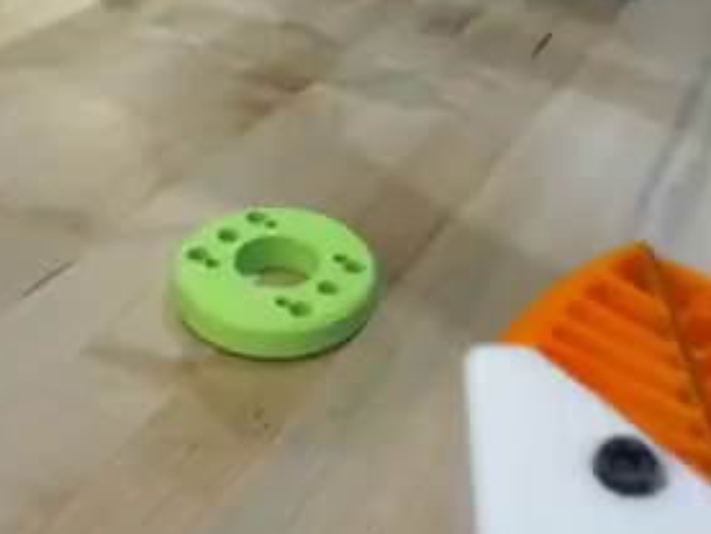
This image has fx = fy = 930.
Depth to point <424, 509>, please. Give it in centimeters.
34.4 cm

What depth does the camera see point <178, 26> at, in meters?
0.654 m

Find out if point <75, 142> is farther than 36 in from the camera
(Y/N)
N

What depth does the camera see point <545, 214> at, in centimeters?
50.2 cm

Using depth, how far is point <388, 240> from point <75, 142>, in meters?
0.187 m

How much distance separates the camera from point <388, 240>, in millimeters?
473 mm

